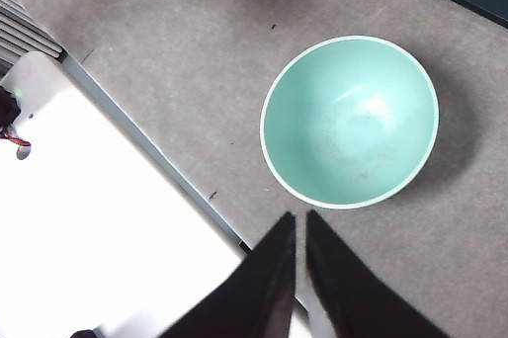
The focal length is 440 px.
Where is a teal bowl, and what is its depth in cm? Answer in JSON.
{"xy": [348, 121], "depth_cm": 34.4}
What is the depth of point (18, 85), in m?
0.489
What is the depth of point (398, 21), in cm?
36.2
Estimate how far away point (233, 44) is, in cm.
41.1
